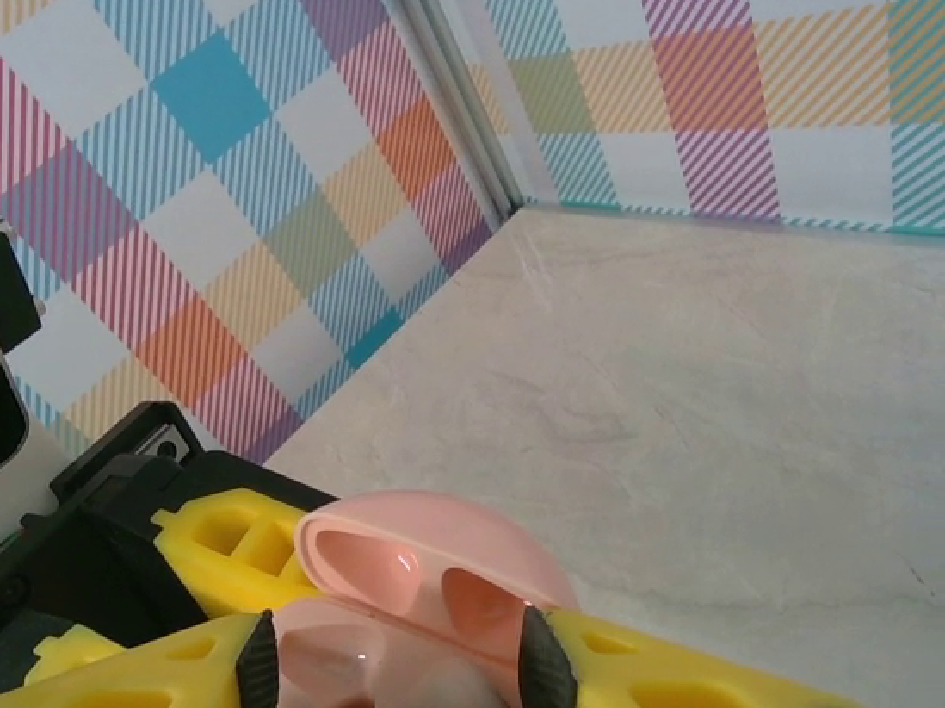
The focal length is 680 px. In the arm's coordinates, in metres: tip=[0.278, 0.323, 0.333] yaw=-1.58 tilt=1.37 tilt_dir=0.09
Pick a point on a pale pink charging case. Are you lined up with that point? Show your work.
Pale pink charging case: at (431, 579)
Where the gripper would land if it went straight down: (417, 670)
Gap right in the picture ≈ 0.005 m
Gap up in the picture ≈ 0.010 m
Picture right, in the arm's axes = (cos(yaw), sin(yaw)) = (cos(-1.58), sin(-1.58)) = (-0.009, -1.000)
Picture up, in the arm's axes = (-sin(yaw), cos(yaw)) = (1.000, -0.009)
Move = gap right × picture right + gap up × picture up = 0.005 × (-0.009, -1.000) + 0.010 × (1.000, -0.009) = (0.010, -0.005) m
Target = tip + move = (0.278, 0.323) + (0.010, -0.005) = (0.288, 0.318) m
Length of the move = √(0.010² + (-0.005)²) = 0.011 m
Lined up (within 0.02 m)? 0.011 < 0.02, so yes
